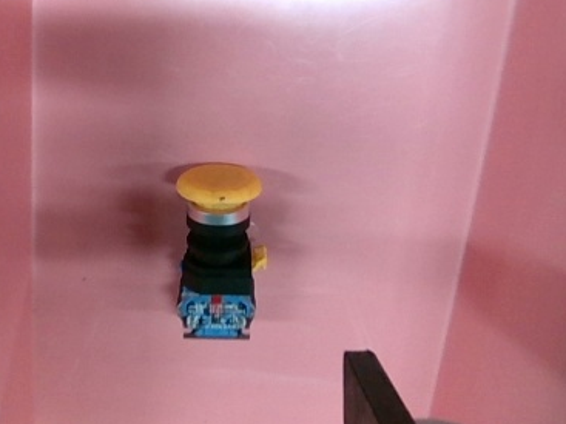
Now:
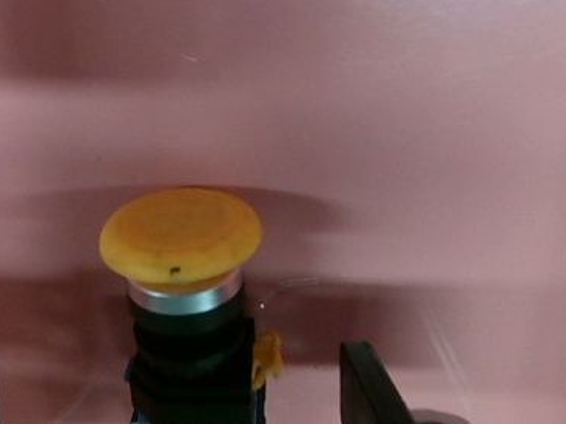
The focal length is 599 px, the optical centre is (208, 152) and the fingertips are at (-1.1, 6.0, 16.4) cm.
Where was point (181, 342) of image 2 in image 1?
[217, 241]
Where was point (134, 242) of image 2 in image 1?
[199, 185]
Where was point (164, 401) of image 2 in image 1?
[202, 277]
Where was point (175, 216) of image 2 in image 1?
[217, 174]
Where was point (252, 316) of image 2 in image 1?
[249, 239]
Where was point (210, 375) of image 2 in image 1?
[230, 263]
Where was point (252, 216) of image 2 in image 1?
[256, 178]
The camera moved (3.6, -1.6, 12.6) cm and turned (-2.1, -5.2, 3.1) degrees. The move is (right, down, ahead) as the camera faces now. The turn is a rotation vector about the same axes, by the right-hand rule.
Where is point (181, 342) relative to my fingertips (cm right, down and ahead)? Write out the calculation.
In image 1: (217, 241)
Lens distortion: small
Corrected for the turn = (217, 241) rotated by (2.1, 5.2, -3.1) degrees = (276, 217)
Disparity in y = 217 - 342 = -125 px
Pixels from centre = 217 - 152 = 65 px
Depth = (focal length × move down - pixels from centre × move ahead) / disparity = (599 × (-1.6) - 65 × 12.6) / (-125) = (-958.4 - 819) / (-125) = -1777.4 / (-125) = 14.2 cm
Right of the camera = (x - centre x) × depth / focal length = (181 - 208) × 14.2 / 599 = -0.6 cm
Down from the camera = (y - centre y) × depth / focal length = (342 - 152) × 14.2 / 599 = 4.5 cm
From the fingertips = (right, down, depth) - fingertips = (-0.6, 4.5, 14.2) - (-1.1, 6.0, 16.4) = (0.5, -1.5, -2.2) cm
Would the fingertips close on that exact spot? maybe
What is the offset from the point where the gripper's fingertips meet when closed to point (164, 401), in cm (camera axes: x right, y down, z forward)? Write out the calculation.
In image 1: (202, 277)
Lens distortion: small
Corrected for the turn = (202, 277) rotated by (2.1, 5.2, -3.1) degrees = (262, 253)
Disparity in y = 253 - 401 = -148 px
Pixels from centre = 253 - 152 = 101 px
Depth = (focal length × move down - pixels from centre × move ahead) / disparity = (599 × (-1.6) - 101 × 12.6) / (-148) = (-958.4 - 1272.6) / (-148) = -2231 / (-148) = 15.1 cm
Right of the camera = (x - centre x) × depth / focal length = (164 - 208) × 15.1 / 599 = -1.1 cm
Down from the camera = (y - centre y) × depth / focal length = (401 - 152) × 15.1 / 599 = 6.3 cm
From the fingertips = (right, down, depth) - fingertips = (-1.1, 6.3, 15.1) - (-1.1, 6.0, 16.4) = (0.0, 0.3, -1.3) cm
Would the fingertips close on that exact spot? yes
